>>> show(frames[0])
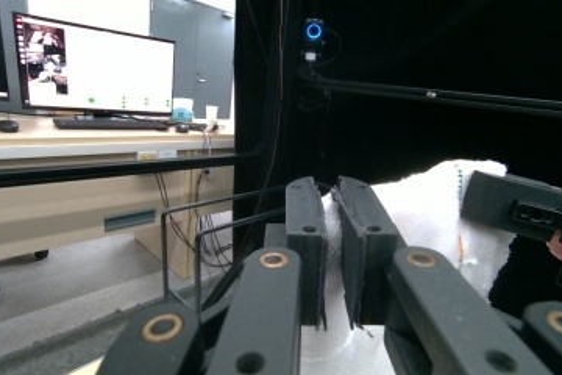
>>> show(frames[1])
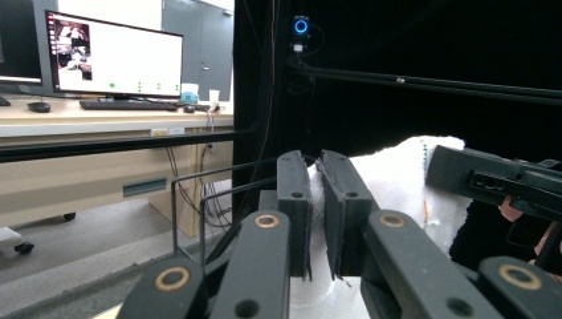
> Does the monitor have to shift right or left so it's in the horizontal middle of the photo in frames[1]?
right
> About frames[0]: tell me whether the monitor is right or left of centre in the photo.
left
